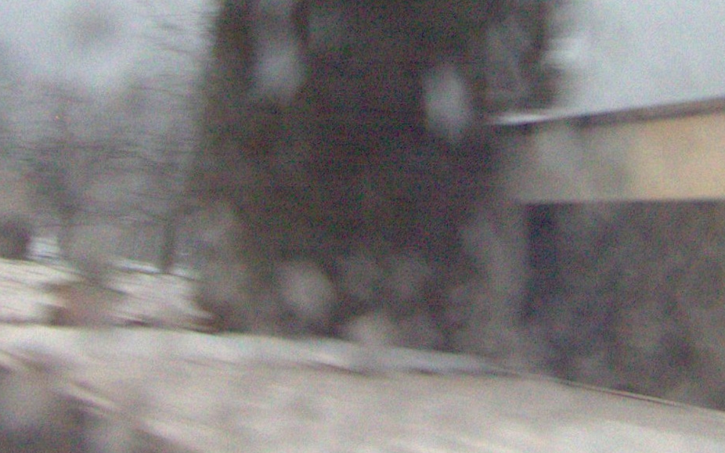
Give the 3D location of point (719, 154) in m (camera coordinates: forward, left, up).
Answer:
(7.96, -3.73, 0.73)

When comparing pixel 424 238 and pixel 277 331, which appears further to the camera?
pixel 424 238

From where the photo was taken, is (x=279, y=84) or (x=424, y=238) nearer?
(x=279, y=84)

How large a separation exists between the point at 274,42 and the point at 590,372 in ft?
17.1

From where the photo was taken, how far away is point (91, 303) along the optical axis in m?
7.58

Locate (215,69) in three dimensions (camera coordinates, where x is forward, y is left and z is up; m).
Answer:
(8.54, 1.61, 1.66)

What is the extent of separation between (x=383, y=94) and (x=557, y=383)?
3776 millimetres

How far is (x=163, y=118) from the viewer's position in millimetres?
15213

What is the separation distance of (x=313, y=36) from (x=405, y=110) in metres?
1.32

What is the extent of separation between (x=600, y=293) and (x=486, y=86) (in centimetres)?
279

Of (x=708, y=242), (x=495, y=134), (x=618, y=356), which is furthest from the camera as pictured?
(x=495, y=134)

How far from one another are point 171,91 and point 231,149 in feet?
24.6

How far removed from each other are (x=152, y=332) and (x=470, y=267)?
4213 millimetres

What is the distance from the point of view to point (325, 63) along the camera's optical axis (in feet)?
27.5

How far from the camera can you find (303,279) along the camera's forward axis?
28.2ft

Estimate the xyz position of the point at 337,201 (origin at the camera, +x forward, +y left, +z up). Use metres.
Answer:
(8.64, 0.28, 0.27)

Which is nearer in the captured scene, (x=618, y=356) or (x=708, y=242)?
(x=708, y=242)

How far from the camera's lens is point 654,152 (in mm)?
8573

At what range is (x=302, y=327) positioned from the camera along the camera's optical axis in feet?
28.1

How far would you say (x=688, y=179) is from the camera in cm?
822

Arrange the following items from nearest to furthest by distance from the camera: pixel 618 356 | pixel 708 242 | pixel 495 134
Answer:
pixel 708 242 → pixel 618 356 → pixel 495 134

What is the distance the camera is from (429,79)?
8.81 meters

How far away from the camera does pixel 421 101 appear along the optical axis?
29.6 ft
